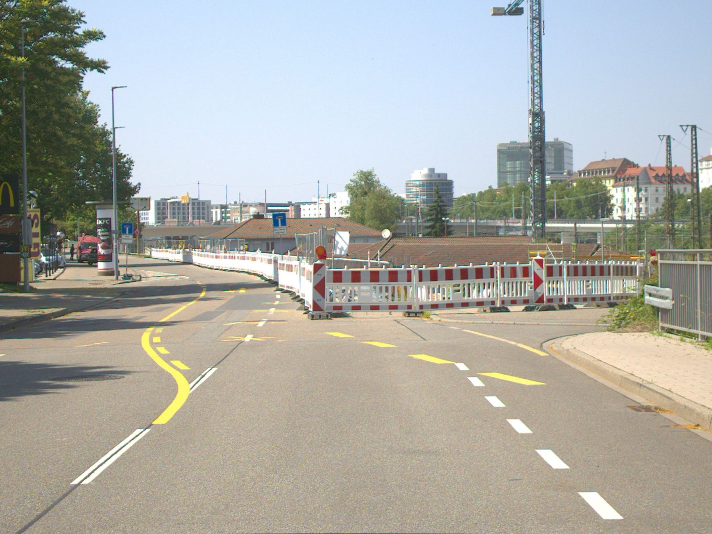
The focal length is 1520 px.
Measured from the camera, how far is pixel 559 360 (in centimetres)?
1998

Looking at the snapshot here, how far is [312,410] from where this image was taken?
1428 centimetres

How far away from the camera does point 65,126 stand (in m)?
59.2

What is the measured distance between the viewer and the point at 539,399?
50.3 feet

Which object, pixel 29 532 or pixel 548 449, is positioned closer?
pixel 29 532

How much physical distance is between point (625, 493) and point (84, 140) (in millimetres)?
52153

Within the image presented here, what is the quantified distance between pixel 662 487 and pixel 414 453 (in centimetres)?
219

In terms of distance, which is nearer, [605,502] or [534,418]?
[605,502]

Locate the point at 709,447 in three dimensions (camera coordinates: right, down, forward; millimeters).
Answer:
(2684, 1364, 11591)

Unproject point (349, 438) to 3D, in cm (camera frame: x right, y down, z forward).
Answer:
(-5, 137, 1226)

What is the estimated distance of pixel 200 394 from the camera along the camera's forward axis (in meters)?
16.0

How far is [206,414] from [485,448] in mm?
3421

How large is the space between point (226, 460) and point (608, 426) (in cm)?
371

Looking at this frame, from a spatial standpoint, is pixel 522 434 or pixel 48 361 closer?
pixel 522 434

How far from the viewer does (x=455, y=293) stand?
38876 mm

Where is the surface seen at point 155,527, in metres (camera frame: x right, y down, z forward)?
(-1.11, 1.43, 8.39)

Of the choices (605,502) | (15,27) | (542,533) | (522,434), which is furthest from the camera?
(15,27)

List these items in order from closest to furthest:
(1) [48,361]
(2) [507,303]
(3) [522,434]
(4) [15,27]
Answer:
(3) [522,434]
(1) [48,361]
(2) [507,303]
(4) [15,27]

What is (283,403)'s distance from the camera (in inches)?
588

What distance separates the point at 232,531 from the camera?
827 cm

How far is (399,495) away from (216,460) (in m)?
2.07

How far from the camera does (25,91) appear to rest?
2244 inches

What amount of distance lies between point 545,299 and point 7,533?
2707 centimetres
